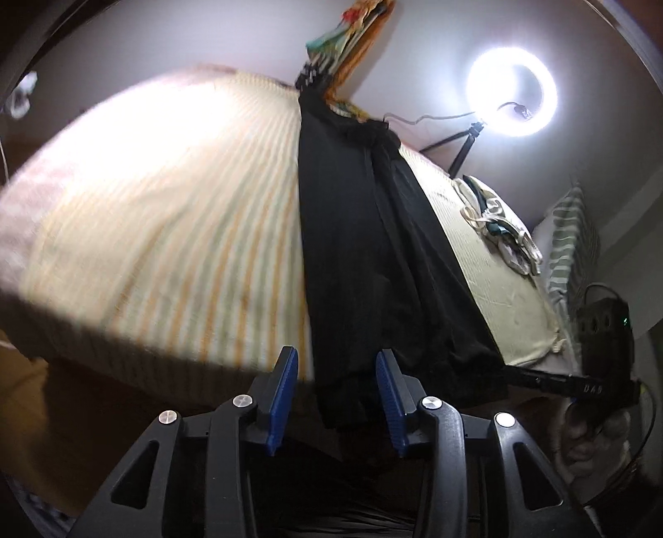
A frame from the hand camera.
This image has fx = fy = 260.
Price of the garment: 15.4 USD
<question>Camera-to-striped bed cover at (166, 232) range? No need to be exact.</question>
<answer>5 inches.</answer>
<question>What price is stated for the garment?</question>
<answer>The stated price of the garment is 15.4 USD.</answer>
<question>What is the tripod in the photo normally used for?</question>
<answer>A tripod is normally used to hold a light, camera or similar device steady.</answer>
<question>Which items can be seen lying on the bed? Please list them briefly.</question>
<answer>A black garment, colourful fabric and a bundle of pale cloth.</answer>
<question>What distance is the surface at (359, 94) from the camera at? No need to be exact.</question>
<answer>20 inches.</answer>
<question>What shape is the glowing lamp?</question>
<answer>The glowing lamp is shaped like a ring.</answer>
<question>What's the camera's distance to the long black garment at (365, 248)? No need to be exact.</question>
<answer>8 inches.</answer>
